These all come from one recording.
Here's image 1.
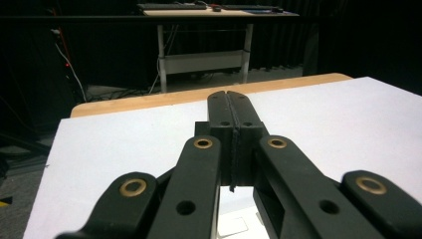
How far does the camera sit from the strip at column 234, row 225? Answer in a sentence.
The depth is 20.7 centimetres.
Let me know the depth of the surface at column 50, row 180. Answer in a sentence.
It's 27.8 centimetres away.
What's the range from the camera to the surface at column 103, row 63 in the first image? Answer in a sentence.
It's roughly 178.8 centimetres from the lens.
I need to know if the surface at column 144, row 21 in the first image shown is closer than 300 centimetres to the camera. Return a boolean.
true
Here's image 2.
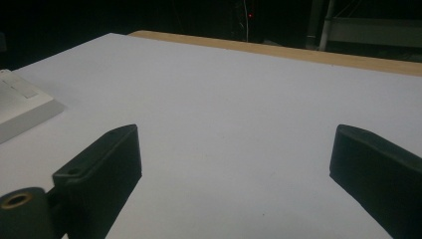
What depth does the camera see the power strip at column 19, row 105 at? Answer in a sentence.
Its depth is about 30.2 centimetres.
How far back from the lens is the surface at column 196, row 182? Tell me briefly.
20.3 centimetres, roughly.
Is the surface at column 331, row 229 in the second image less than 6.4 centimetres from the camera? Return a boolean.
false
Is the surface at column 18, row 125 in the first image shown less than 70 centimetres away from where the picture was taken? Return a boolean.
false
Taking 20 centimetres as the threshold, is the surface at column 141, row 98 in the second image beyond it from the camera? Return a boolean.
true
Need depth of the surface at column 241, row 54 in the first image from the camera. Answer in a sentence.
It's about 223.7 centimetres away.
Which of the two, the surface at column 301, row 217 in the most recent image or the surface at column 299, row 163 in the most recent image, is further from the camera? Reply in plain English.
The surface at column 299, row 163 in the most recent image, I'd say.
